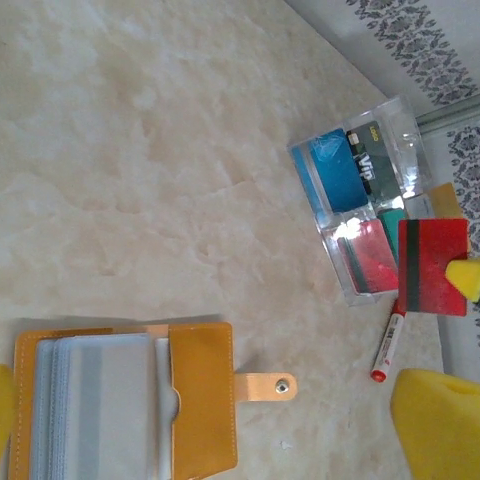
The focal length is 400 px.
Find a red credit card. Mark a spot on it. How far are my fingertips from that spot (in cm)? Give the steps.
Where the fingertips would meet: pixel (203, 386), depth ≈ 9.4 cm
Red credit card: pixel (430, 242), depth ≈ 35.7 cm
Ahead = object depth − fingertip depth = 35.7 − 9.4 = 26.3 cm
Right of the fingertips ≈ 21.0 cm
Down from the fingertips ≈ -3.5 cm
Straight-line distance = √(ahead² + right² + down²) = √(26.3² + 21.0² + (-3.5)²) = 33.8 cm
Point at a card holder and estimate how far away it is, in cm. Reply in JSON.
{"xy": [208, 387], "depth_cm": 28.0}
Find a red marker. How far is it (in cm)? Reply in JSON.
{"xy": [385, 354], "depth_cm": 47.5}
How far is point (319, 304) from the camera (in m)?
0.414
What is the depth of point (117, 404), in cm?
22.8
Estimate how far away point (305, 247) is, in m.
0.413
